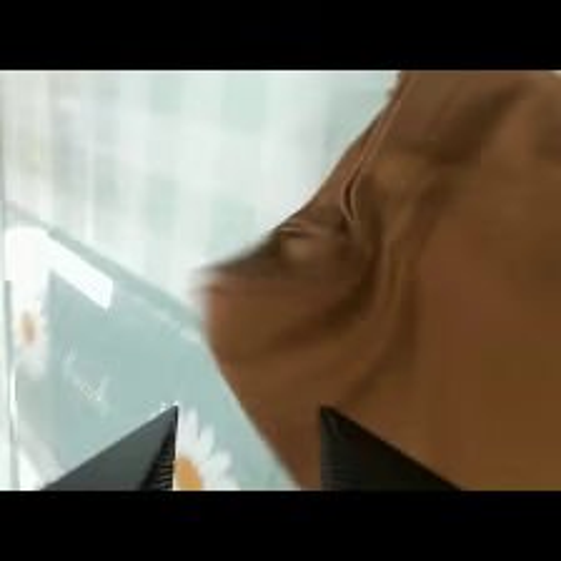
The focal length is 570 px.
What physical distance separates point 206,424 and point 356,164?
21.5cm

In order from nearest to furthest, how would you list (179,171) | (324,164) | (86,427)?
1. (324,164)
2. (179,171)
3. (86,427)

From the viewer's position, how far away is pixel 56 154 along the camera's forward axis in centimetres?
53.7

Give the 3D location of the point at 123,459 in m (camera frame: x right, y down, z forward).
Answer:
(-0.030, 0.038, 0.146)

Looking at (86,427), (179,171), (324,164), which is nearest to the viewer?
(324,164)

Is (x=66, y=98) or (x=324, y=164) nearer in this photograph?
(x=324, y=164)

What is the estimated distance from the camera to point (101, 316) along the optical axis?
0.513 metres

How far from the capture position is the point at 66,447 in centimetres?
64.0

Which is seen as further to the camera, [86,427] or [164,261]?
[86,427]

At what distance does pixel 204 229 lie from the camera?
0.366 metres

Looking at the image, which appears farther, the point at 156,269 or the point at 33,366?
the point at 33,366

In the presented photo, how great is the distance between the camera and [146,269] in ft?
1.426

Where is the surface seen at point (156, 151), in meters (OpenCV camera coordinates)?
(-0.060, -0.111, 0.398)

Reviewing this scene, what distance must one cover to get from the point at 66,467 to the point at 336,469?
1.792ft

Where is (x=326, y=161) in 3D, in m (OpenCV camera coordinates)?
(0.040, -0.072, 0.275)

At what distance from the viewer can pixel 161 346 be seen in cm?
43.3

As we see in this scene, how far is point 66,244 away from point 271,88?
318 millimetres

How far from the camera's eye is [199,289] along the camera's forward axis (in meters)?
0.381

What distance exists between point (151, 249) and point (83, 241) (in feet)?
0.401

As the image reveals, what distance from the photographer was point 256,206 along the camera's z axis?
322mm

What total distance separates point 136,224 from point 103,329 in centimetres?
12.0

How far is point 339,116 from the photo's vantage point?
0.265m

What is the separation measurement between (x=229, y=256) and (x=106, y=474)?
0.224 meters
